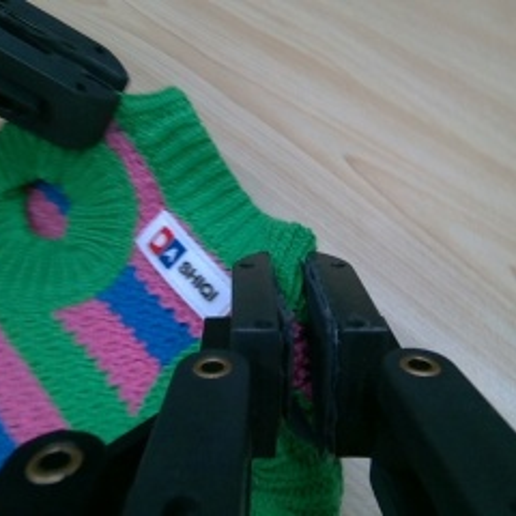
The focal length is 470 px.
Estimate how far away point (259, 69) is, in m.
0.227
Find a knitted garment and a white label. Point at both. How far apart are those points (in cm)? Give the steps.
Knitted garment: pixel (16, 334), depth ≈ 14.1 cm
White label: pixel (173, 252), depth ≈ 14.4 cm
Gap in the image plane ≈ 5.3 cm
Depth gap = 14.4 - 14.1 = 0.3 cm
Total distance = √(gap in the image plane² + depth gap²) = √(5.3² + 0.3²) = 5.3 cm
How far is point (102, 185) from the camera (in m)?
0.161
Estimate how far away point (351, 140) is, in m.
0.199
